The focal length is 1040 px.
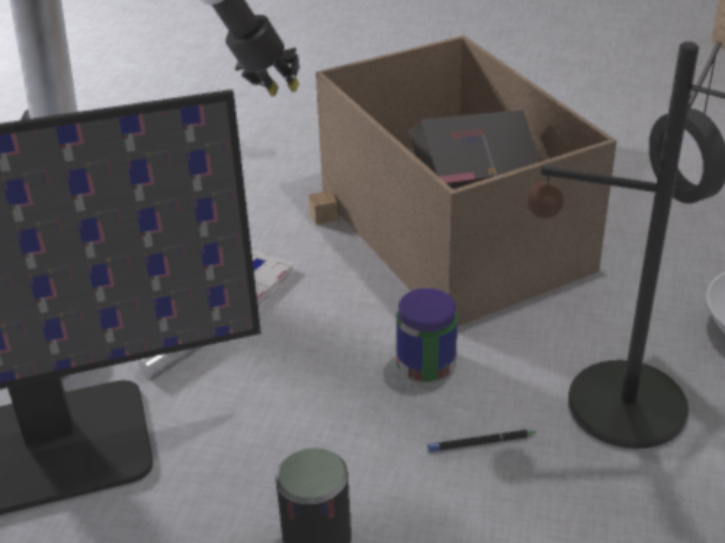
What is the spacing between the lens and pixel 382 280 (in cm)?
149.0

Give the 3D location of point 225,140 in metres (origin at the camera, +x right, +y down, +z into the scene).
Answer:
(-0.139, -0.135, 1.072)

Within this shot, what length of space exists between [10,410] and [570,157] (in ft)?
2.51

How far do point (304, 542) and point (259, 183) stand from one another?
76.3 cm

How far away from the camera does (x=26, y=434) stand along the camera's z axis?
48.70 inches

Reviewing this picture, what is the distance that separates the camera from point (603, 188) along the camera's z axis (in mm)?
1397

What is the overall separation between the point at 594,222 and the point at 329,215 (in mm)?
414

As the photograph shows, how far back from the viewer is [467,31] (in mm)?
2156

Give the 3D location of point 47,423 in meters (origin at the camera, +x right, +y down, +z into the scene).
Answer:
(-0.364, 0.176, 1.236)

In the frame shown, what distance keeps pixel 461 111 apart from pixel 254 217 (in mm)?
381

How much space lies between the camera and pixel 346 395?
1.31 m

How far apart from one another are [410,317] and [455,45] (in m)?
0.55

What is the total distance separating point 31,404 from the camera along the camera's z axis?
47.75 inches

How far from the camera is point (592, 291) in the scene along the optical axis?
57.37 inches

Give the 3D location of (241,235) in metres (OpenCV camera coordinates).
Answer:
(-0.131, -0.039, 1.147)

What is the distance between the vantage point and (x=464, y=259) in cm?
134.0

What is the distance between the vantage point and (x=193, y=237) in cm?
113.1
